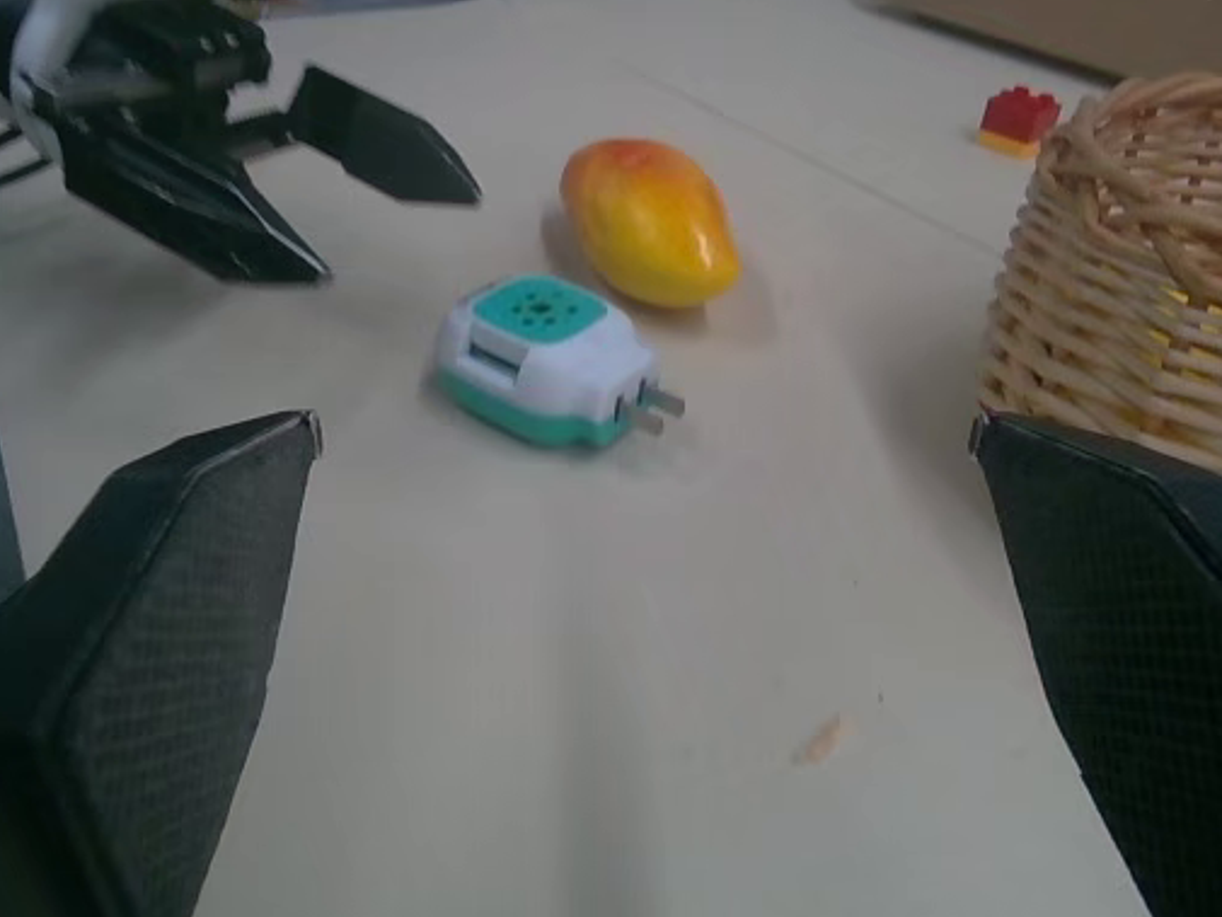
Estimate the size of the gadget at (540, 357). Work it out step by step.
Real size ~ 7.0 cm
Edges: (451, 313), (661, 418)
Apparent size = sqrt((661 - 451)**2 + (418 - 313)**2) = 235 px
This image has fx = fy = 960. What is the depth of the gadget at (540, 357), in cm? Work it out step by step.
Depth = focal length * real size / apparent size = 960 * 7.0 / 235 = 28.6 cm
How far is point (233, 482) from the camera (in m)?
0.08
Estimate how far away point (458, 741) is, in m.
0.20
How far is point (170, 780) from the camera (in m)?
0.07
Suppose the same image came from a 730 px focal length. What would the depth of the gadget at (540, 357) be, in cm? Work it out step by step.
Depth = focal length * real size / apparent size = 730 * 7.0 / 235 = 21.7 cm
